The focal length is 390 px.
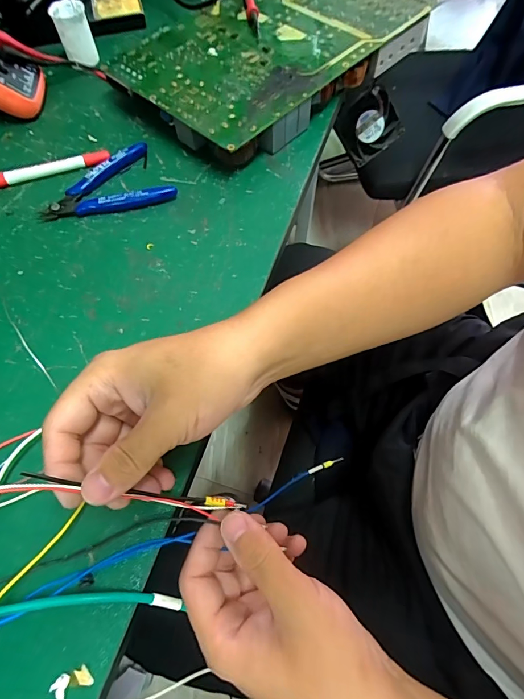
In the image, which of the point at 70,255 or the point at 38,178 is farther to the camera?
the point at 38,178

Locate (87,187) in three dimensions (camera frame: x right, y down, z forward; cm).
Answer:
(-16.6, -15.3, 37.6)

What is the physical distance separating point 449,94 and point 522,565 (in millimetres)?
1081

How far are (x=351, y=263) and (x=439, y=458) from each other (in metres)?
0.201

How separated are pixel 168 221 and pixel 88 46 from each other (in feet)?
0.901

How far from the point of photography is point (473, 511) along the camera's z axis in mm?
300

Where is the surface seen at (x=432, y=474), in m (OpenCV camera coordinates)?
(0.153, 0.113, 0.348)

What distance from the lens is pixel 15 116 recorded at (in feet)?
1.405

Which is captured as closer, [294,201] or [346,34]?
[294,201]

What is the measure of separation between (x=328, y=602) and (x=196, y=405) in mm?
122

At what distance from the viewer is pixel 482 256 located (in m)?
0.276

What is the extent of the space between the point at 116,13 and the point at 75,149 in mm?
252

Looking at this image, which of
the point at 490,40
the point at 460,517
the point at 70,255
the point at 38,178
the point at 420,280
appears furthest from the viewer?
the point at 490,40

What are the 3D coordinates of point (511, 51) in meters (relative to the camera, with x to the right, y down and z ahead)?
(0.566, -0.675, 0.931)

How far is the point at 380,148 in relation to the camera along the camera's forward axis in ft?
2.033

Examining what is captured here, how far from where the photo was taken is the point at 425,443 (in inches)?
15.31

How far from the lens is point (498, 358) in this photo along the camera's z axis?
38.2cm

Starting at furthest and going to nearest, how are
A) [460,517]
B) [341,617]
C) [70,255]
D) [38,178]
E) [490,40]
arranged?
1. [490,40]
2. [38,178]
3. [70,255]
4. [460,517]
5. [341,617]

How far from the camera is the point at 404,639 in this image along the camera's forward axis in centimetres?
35.0

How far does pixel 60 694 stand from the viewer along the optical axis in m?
0.202

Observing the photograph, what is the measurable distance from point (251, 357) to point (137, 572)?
151 millimetres

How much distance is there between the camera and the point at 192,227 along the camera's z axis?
1.180 ft

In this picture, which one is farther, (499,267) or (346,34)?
(346,34)
